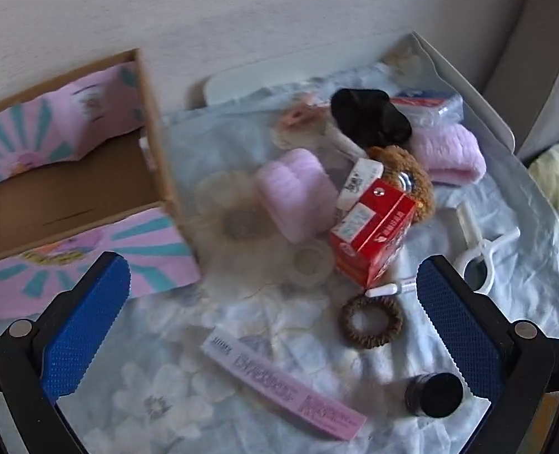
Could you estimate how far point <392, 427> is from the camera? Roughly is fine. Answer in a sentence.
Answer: The distance from the camera to point <392, 427> comes out to 21 cm.
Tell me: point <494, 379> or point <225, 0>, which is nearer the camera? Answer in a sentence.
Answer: Measured from the camera, the closer of point <494, 379> and point <225, 0> is point <494, 379>.
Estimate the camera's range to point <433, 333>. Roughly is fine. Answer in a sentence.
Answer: Point <433, 333> lies at roughly 24 cm from the camera.
